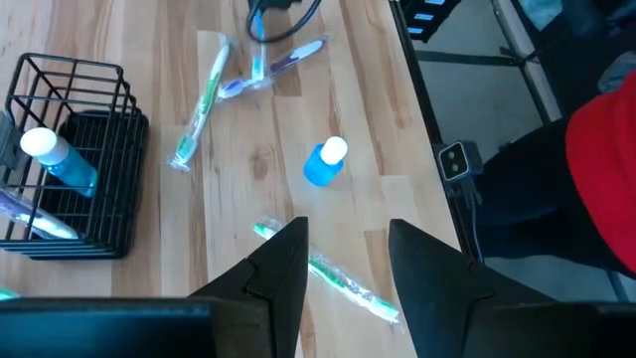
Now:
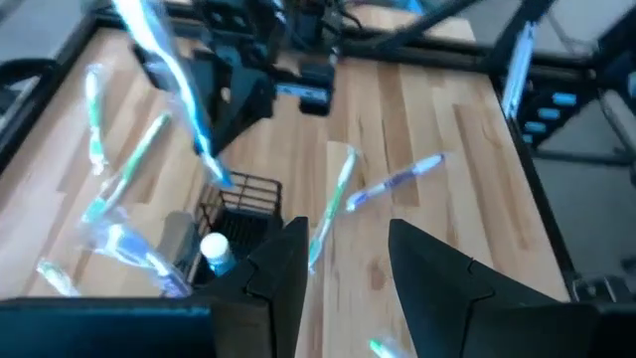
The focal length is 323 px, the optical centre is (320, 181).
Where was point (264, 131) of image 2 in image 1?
[119, 19]
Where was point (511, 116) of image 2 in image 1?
[395, 0]
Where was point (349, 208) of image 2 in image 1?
[226, 101]
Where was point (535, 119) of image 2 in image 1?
[423, 10]
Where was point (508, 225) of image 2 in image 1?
[387, 107]
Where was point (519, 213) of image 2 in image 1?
[398, 95]
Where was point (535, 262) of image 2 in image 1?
[409, 138]
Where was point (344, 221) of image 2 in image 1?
[221, 114]
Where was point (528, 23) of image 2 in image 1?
out of view
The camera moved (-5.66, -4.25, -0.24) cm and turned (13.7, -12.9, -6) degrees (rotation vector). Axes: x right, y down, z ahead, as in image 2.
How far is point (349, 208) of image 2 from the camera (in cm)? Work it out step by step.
Same point in image 1: (226, 101)
Lens distortion: small
Corrected for the turn = (226, 101) rotated by (-13.7, 12.9, 6) degrees = (307, 176)
Parallax in x = 307 − 349 = -42 px
Pixels from centre = 307 − 320 = -13 px
Depth = (focal length × move right − pixels from centre × move ahead) / parallax = (323 × (-5.66) − (-13) × (-0.24)) / (-42) = (-1828.18 − 3.12) / (-42) = -1831.3 / (-42) = 43.6 cm
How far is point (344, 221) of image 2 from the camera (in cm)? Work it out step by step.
Same point in image 1: (221, 114)
Lens distortion: small
Corrected for the turn = (221, 114) rotated by (-13.7, 12.9, 6) degrees = (301, 188)
Parallax in x = 301 − 344 = -43 px
Pixels from centre = 301 − 320 = -19 px
Depth = (focal length × move right − pixels from centre × move ahead) / parallax = (323 × (-5.66) − (-19) × (-0.24)) / (-43) = (-1828.18 − 4.56) / (-43) = -1832.74 / (-43) = 42.6 cm
